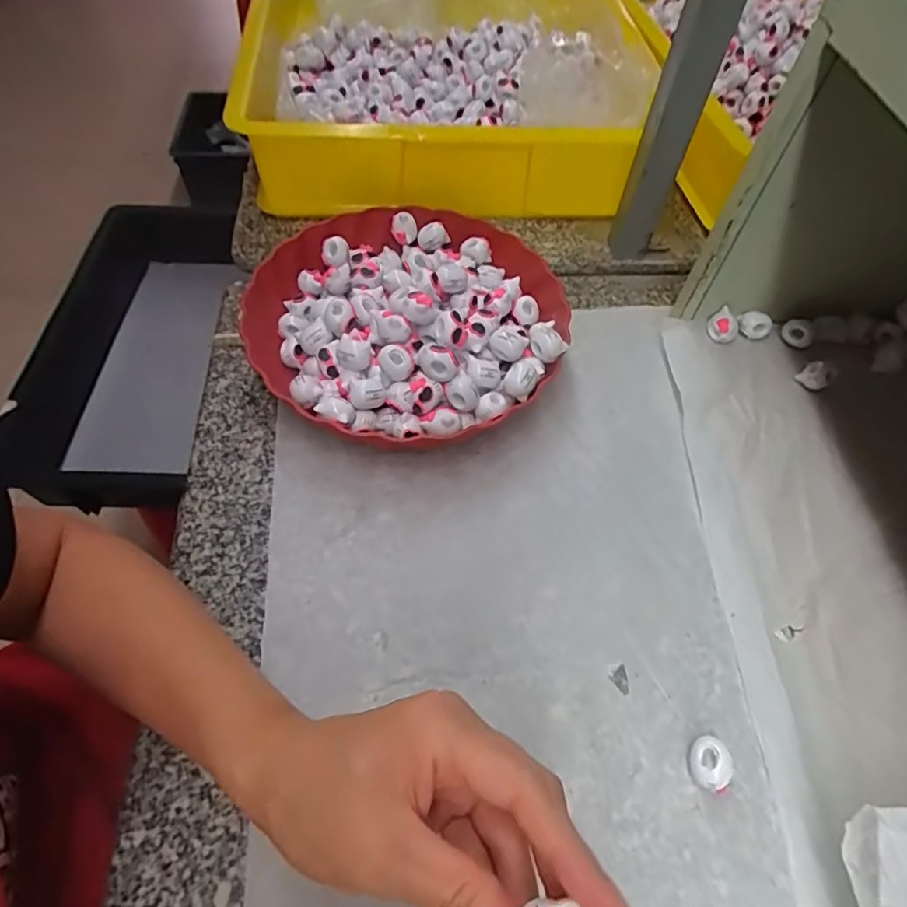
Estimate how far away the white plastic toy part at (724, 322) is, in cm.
46.1
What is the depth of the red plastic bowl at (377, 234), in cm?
43.9
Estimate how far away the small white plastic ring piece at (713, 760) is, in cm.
30.6
